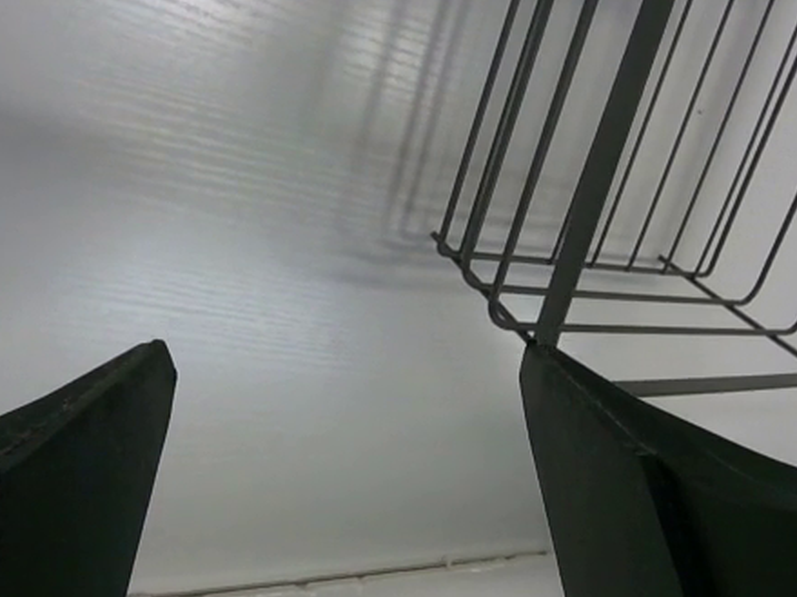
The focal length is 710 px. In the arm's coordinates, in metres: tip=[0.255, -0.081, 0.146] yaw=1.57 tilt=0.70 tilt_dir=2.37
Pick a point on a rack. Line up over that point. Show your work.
Rack: pixel (605, 178)
Going straight down, the gripper lands at: (160, 191)
Gap right in the picture ≈ 0.108 m
Gap up in the picture ≈ 0.015 m
Picture right, in the arm's axes = (cos(yaw), sin(yaw)) = (cos(1.57), sin(1.57)) = (0.001, 1.000)
Picture up, in the arm's axes = (-sin(yaw), cos(yaw)) = (-1.000, 0.001)
Move = gap right × picture right + gap up × picture up = 0.108 × (0.001, 1.000) + 0.015 × (-1.000, 0.001) = (-0.015, 0.108) m
Target = tip + move = (0.255, -0.081) + (-0.015, 0.108) = (0.240, 0.027) m
Distance to move = √((-0.015)² + 0.108²) = 0.109 m
Lined up to begin with (within 0.02 m)? 0.109 ≥ 0.02, so no
